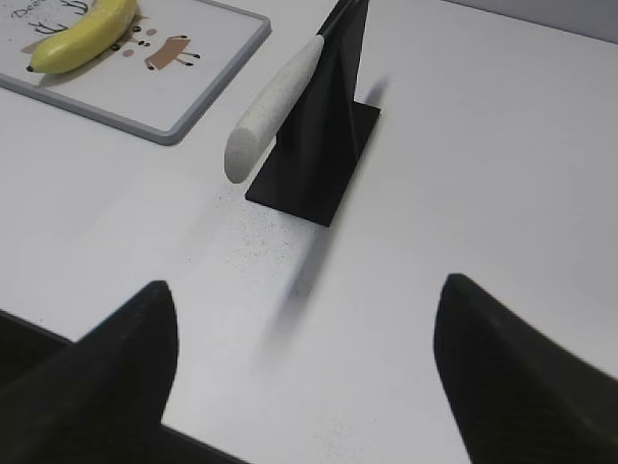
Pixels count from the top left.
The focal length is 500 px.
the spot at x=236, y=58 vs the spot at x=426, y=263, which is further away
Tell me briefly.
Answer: The farther one is the spot at x=236, y=58.
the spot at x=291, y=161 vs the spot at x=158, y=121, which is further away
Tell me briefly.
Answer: The farther one is the spot at x=158, y=121.
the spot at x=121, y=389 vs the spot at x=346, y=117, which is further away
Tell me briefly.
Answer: The farther one is the spot at x=346, y=117.
